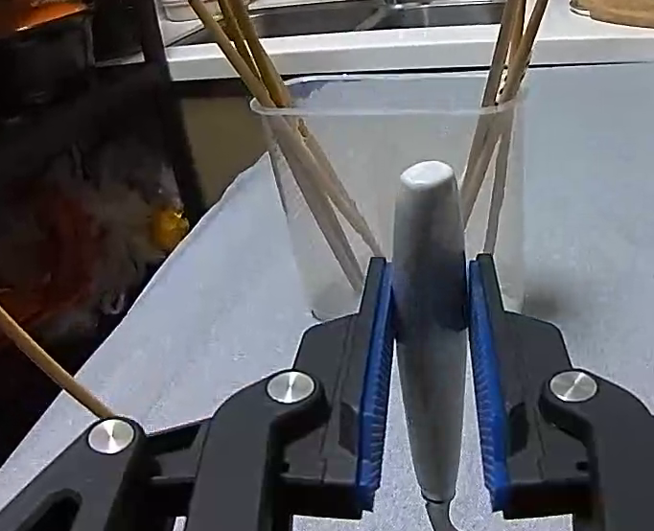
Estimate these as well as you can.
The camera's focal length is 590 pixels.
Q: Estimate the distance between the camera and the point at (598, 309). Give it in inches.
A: 13.8 inches
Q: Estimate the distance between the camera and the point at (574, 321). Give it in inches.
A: 13.7 inches
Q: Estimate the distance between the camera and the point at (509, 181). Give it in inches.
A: 11.8 inches
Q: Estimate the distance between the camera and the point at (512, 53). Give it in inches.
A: 10.3 inches
